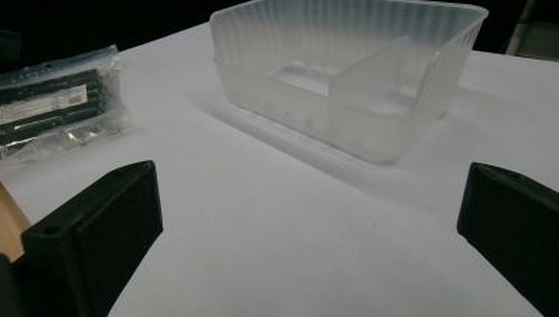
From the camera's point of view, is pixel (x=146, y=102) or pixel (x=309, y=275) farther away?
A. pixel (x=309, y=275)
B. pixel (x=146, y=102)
B

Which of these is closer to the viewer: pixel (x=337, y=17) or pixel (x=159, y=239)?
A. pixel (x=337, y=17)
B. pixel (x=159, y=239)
B

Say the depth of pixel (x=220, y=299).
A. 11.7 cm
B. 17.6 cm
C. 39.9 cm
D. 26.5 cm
B

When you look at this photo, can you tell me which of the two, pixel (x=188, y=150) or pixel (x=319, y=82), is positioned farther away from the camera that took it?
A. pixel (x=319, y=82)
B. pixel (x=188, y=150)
A

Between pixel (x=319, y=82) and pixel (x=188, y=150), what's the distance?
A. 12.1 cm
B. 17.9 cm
B

